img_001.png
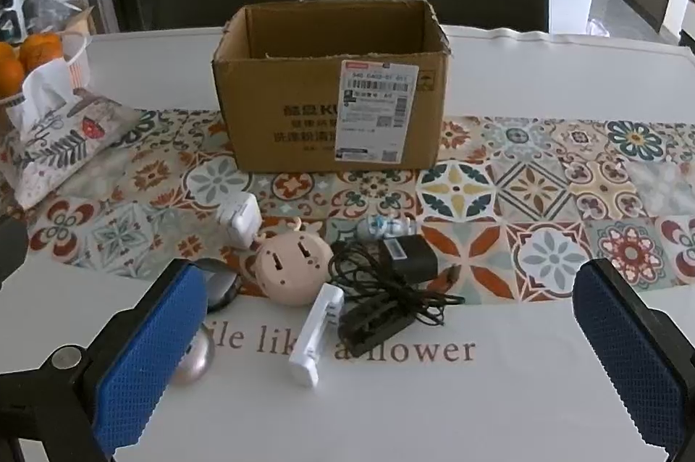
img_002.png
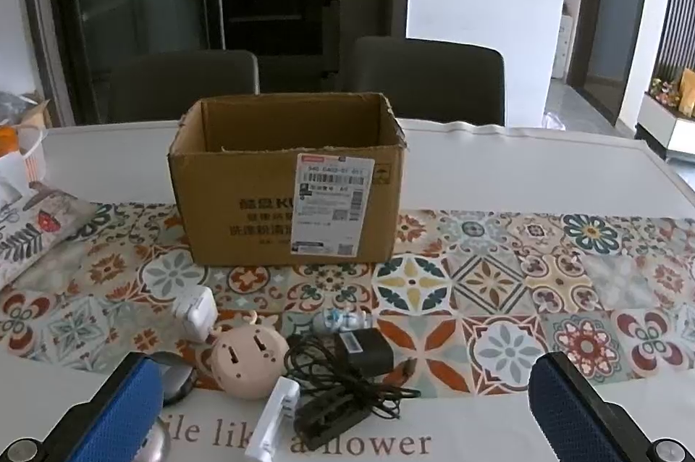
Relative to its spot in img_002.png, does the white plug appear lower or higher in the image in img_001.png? higher
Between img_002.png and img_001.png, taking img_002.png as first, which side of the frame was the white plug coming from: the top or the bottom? the bottom
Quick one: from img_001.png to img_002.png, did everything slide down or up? down
